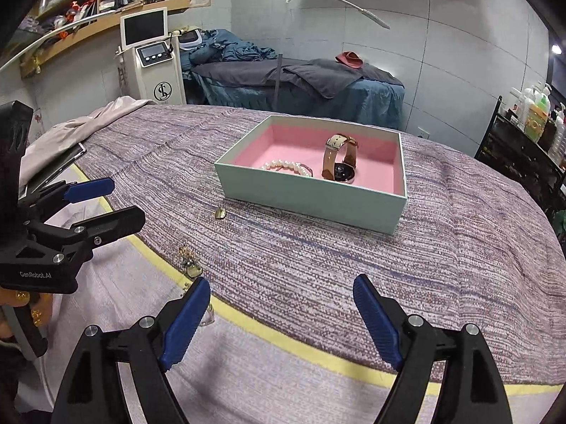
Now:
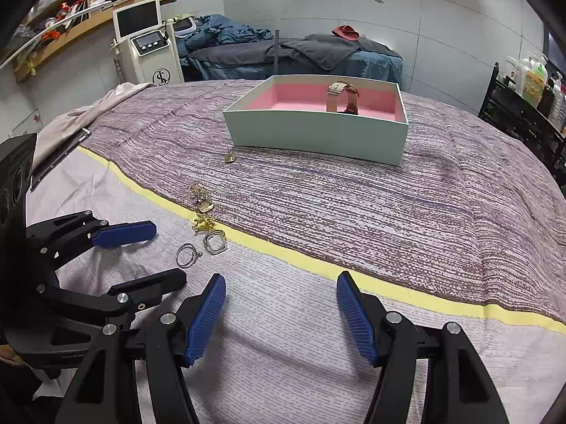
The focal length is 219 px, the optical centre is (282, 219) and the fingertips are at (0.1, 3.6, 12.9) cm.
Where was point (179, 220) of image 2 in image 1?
[169, 282]
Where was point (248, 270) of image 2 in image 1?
[233, 346]
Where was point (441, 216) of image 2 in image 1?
[426, 294]
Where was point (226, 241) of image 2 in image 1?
[213, 314]
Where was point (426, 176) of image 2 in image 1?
[418, 246]
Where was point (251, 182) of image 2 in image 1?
[240, 247]
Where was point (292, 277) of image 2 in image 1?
[274, 357]
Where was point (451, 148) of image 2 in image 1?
[448, 209]
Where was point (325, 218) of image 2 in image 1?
[309, 298]
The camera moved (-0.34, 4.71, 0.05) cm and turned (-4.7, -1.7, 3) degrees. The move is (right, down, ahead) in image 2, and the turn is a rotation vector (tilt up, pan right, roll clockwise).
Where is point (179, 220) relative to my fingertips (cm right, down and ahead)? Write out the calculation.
Same point in image 1: (169, 282)
Lens distortion: too large to triangulate
Depth: about 18.1 cm
Right of the camera: about -9.2 cm
Down from the camera: about 0.2 cm
From the fingertips = (right, down, depth) - fingertips = (-9.2, 0.2, 18.1) - (0.1, 3.6, 12.9) = (-9.3, -3.4, 5.2) cm
Would closing now pinch that exact spot? no
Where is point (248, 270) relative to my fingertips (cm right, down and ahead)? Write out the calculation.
Same point in image 1: (233, 346)
Lens distortion: too large to triangulate
Depth: about 14.0 cm
Right of the camera = (x - centre x) * depth / focal length = (248 - 282) * 14.0 / 219 = -2.2 cm
Down from the camera = (y - centre y) * depth / focal length = (270 - 219) * 14.0 / 219 = 3.3 cm
From the fingertips = (right, down, depth) - fingertips = (-2.2, 3.3, 14.0) - (0.1, 3.6, 12.9) = (-2.3, -0.3, 1.1) cm
Would closing now pinch that exact spot? maybe
